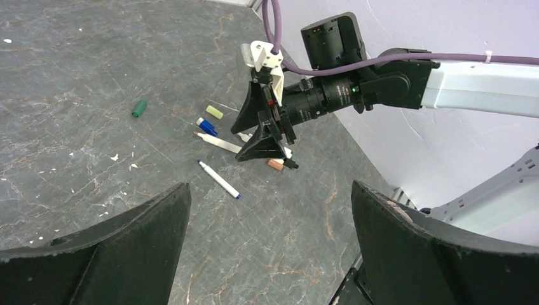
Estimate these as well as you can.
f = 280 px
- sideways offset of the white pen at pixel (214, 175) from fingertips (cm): left: 8.9
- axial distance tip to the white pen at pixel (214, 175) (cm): 16.5
